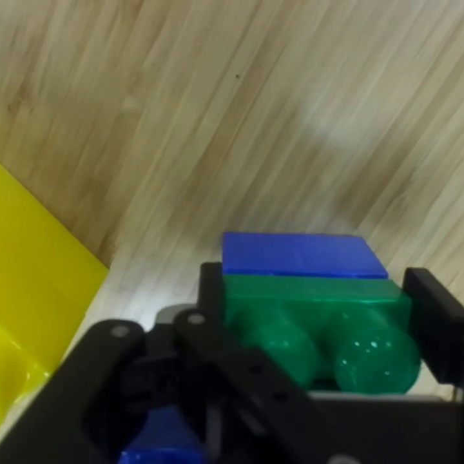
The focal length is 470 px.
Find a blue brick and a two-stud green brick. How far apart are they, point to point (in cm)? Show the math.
Blue brick: pixel (300, 255), depth: about 18.1 cm
Two-stud green brick: pixel (326, 324), depth: about 14.7 cm
Offset across the image: about 2.0 cm
Depth offset = 18.1 - 14.7 = 3.4 cm
Distance = sqrt(offset across the image^2 + depth offset^2) = sqrt(2.0^2 + 3.4^2) = 3.9 cm
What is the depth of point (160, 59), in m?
0.182
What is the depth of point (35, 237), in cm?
18.3
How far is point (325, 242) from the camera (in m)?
0.199
